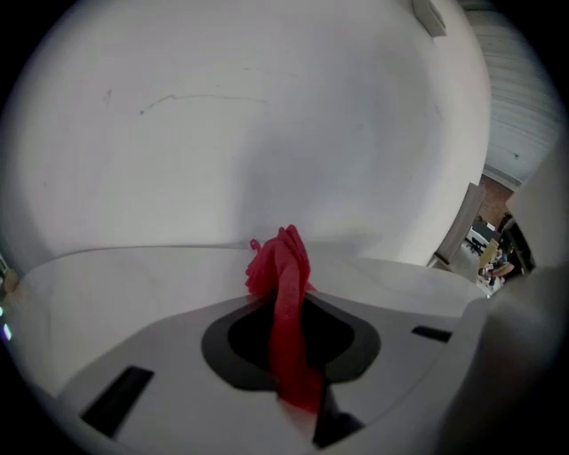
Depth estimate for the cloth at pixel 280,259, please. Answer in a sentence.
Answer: The camera is separated from the cloth at pixel 280,259 by 0.103 m.
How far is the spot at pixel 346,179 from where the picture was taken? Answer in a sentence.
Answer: The distance between the lens and the spot at pixel 346,179 is 0.180 m.
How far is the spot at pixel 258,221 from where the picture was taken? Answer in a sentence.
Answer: The spot at pixel 258,221 has a depth from the camera of 0.180 m.
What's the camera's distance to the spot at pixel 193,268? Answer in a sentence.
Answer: Measured from the camera, the spot at pixel 193,268 is 0.157 m away.
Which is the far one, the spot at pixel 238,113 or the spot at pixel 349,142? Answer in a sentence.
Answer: Measured from the camera, the farther of the spot at pixel 238,113 and the spot at pixel 349,142 is the spot at pixel 349,142.
